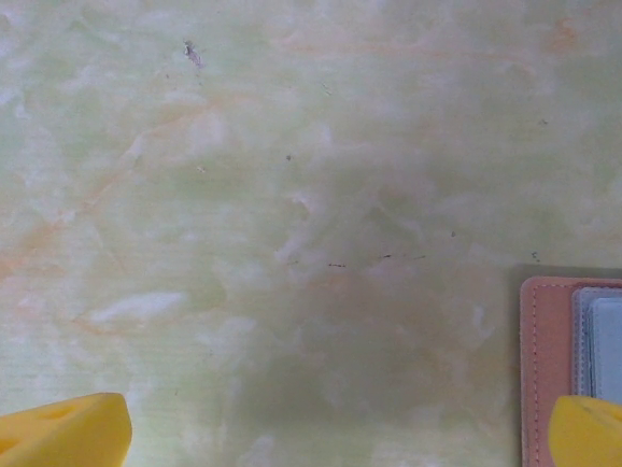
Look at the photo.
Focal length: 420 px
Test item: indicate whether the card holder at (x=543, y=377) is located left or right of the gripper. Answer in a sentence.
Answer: With respect to the fingers, the card holder at (x=543, y=377) is located on the right.
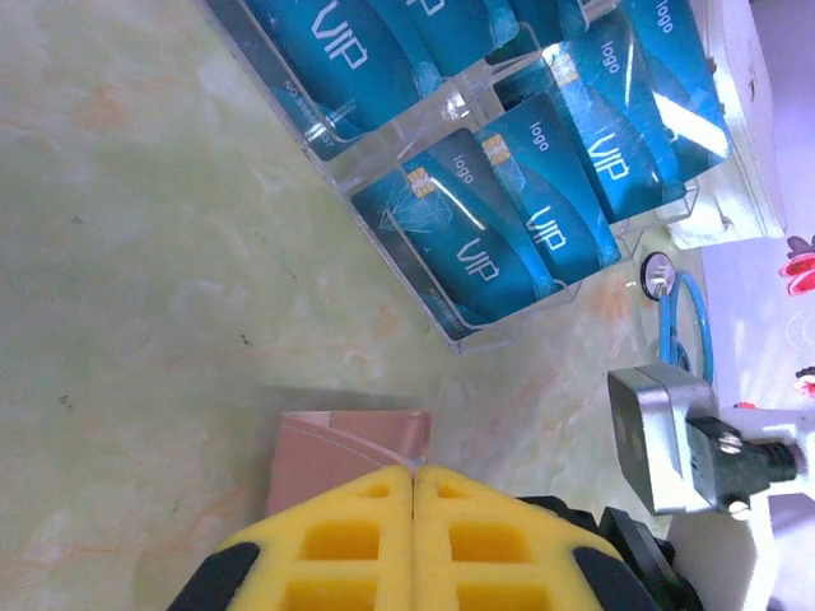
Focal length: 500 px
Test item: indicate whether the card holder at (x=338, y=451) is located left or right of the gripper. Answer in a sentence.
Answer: With respect to the fingers, the card holder at (x=338, y=451) is located on the left.
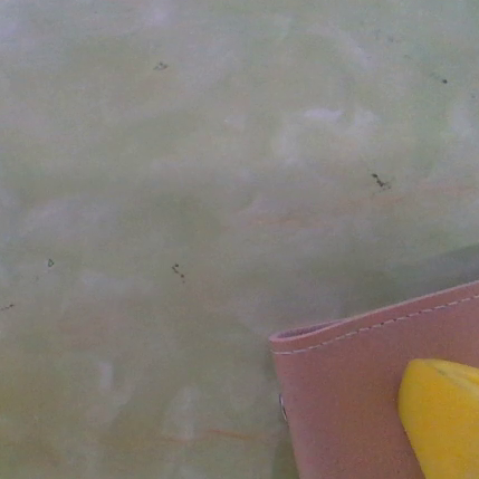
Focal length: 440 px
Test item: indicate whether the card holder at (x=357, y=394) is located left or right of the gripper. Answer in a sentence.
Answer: With respect to the fingers, the card holder at (x=357, y=394) is located on the right.
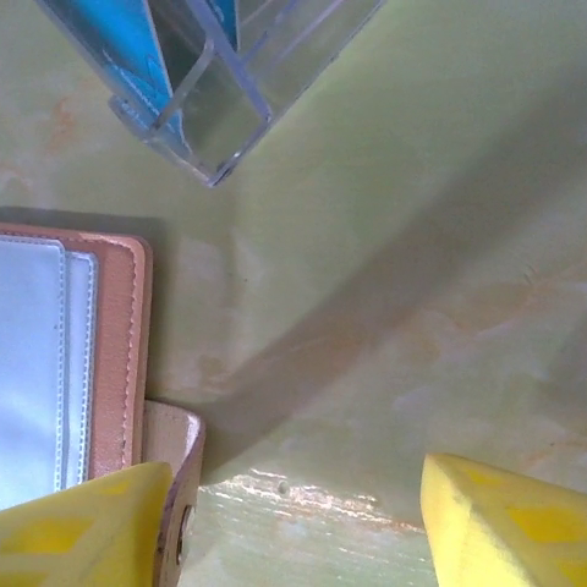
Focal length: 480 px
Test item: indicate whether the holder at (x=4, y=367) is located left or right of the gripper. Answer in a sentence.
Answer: With respect to the fingers, the holder at (x=4, y=367) is located on the left.
